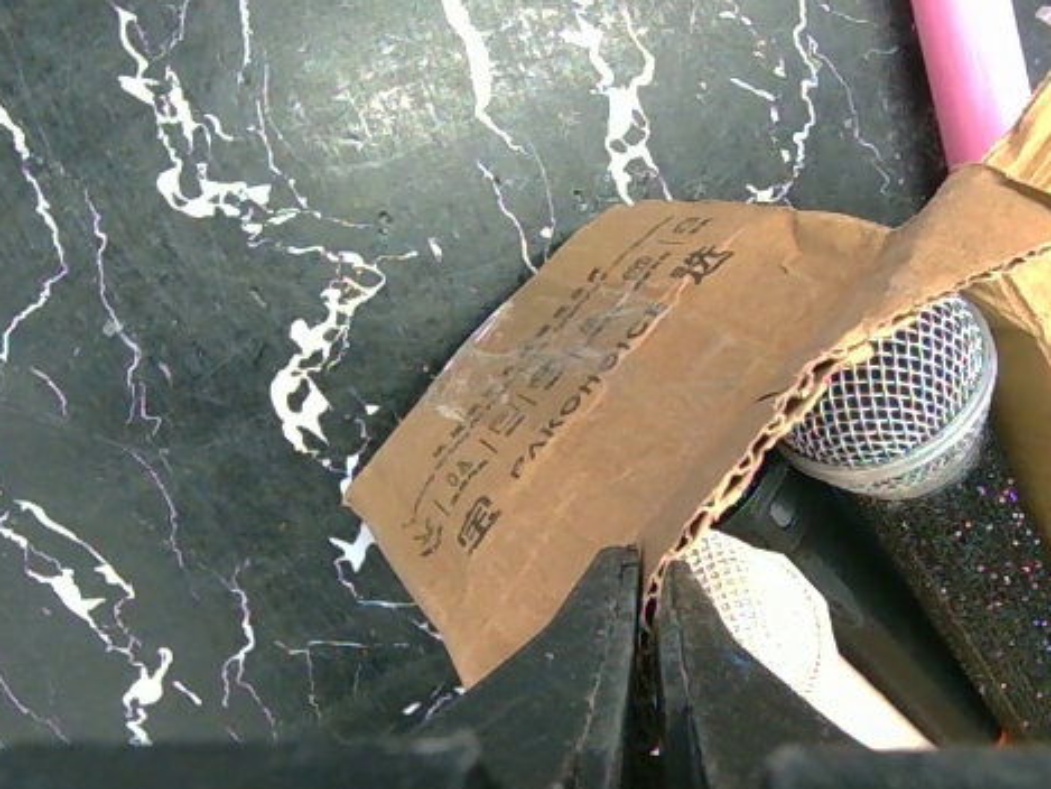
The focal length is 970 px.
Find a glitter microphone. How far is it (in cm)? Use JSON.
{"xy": [890, 440], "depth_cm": 19.8}
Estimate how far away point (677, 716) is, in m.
0.085
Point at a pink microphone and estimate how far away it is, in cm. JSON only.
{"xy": [975, 81], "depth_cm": 33.5}
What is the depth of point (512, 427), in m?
0.195
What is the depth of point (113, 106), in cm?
28.0
